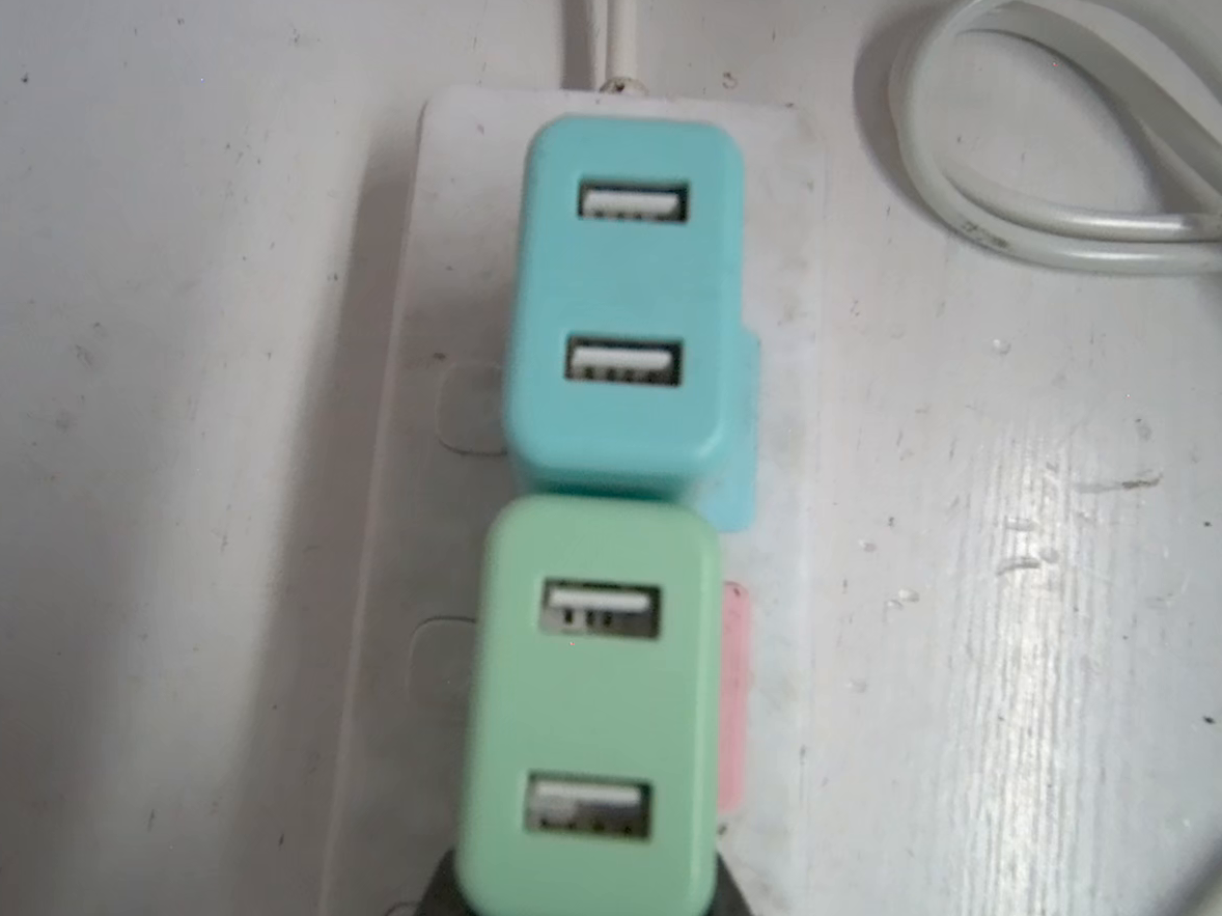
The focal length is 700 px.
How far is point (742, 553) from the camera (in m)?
0.12
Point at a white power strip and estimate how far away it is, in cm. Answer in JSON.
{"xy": [441, 491], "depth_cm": 12.0}
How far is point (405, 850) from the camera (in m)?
0.11
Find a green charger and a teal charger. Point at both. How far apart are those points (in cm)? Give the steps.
Green charger: at (586, 820), depth ≈ 7.0 cm
Teal charger: at (634, 357), depth ≈ 7.7 cm
Offset in the image plane ≈ 4.5 cm
Depth offset = 7.7 - 7.0 = 0.7 cm
Total distance = √(offset in the image plane² + depth offset²) = √(4.5² + 0.7²) = 4.6 cm
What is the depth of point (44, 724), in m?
0.15
